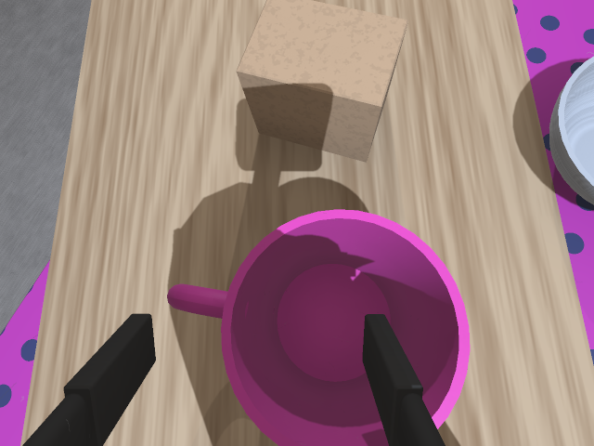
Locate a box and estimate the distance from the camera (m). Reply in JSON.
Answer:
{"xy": [320, 73], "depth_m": 0.176}

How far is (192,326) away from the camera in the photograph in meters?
0.214

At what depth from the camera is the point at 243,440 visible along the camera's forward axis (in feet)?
0.644

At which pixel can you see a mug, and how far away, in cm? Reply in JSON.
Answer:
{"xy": [323, 322], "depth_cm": 20.5}

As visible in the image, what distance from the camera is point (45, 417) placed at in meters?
0.208

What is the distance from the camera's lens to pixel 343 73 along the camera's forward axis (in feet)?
0.573

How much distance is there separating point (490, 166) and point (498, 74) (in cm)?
7.0

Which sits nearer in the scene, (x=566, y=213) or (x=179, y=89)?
(x=566, y=213)

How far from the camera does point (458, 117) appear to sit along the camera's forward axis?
23.6 centimetres

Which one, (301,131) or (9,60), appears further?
(9,60)

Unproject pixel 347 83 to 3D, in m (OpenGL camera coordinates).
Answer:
(0.025, 0.070, -0.173)

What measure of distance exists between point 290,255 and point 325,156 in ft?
0.360

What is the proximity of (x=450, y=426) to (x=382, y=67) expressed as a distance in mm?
195

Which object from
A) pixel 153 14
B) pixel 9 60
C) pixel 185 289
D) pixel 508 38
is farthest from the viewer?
pixel 9 60

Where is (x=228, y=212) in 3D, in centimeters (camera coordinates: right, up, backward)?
(-4.6, 0.7, -23.1)

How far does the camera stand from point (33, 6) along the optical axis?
110.3cm

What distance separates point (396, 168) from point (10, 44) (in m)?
1.372

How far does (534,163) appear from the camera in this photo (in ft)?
0.734

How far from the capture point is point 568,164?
0.185m
